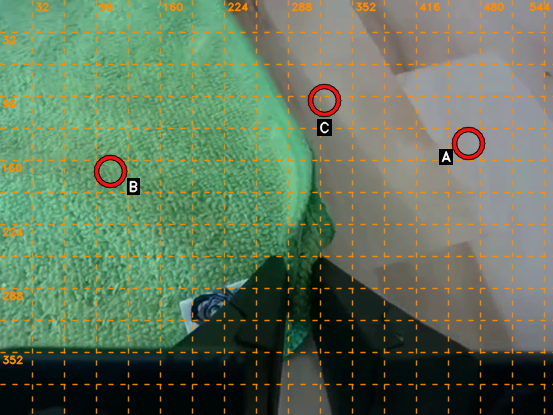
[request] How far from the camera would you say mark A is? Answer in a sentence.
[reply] Mark A lies at roughly 5.3 inches from the camera.
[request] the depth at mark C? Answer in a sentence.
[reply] Seen from the camera, mark C lies at a depth of 5.7 inches.
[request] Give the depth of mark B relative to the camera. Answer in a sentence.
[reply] Relative to the camera, mark B sits at a depth of 5.0 inches.
